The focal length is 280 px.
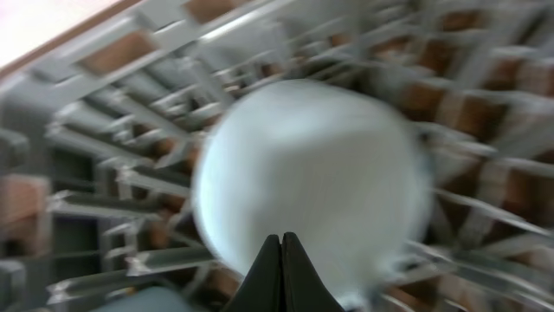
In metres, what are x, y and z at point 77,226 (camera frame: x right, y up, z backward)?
(-0.162, -0.059, -0.229)

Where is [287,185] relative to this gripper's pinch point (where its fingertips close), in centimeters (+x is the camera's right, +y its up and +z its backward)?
(0.6, 2.2, -2.6)

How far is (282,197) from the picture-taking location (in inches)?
4.72

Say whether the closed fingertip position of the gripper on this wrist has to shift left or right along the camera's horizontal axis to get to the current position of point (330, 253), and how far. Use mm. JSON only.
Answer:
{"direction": "right", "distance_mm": 24}

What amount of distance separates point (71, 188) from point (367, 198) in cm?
24.2

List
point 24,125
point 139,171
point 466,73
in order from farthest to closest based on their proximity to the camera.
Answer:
point 24,125, point 466,73, point 139,171

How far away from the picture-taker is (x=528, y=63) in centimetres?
18.7

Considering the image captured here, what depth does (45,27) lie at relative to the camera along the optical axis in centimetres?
35.7

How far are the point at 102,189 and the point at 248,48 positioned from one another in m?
0.19

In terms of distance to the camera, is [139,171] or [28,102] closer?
[139,171]

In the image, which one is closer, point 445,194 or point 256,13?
point 445,194

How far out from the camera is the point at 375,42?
22.1 centimetres

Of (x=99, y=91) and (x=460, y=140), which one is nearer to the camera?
(x=460, y=140)

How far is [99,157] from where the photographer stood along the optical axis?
27.1cm

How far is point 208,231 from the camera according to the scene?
0.417 feet

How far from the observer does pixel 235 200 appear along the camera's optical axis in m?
0.12

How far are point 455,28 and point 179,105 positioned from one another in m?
0.23

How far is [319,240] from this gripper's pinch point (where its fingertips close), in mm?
30

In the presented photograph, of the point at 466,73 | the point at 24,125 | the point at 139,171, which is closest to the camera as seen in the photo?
the point at 139,171

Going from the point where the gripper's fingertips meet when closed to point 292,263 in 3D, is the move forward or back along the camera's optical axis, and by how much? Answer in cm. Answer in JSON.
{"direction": "back", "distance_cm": 1.7}

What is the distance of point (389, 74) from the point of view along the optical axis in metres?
0.21

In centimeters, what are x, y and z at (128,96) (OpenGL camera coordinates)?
(-9.8, 3.9, -18.8)

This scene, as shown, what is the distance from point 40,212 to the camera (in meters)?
0.21

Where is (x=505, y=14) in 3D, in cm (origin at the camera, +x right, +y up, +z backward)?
(15.9, 9.6, -19.1)

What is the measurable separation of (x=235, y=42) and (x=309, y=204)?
0.16m

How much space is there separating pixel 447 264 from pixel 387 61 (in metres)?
0.15

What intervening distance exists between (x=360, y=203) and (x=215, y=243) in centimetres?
6.7
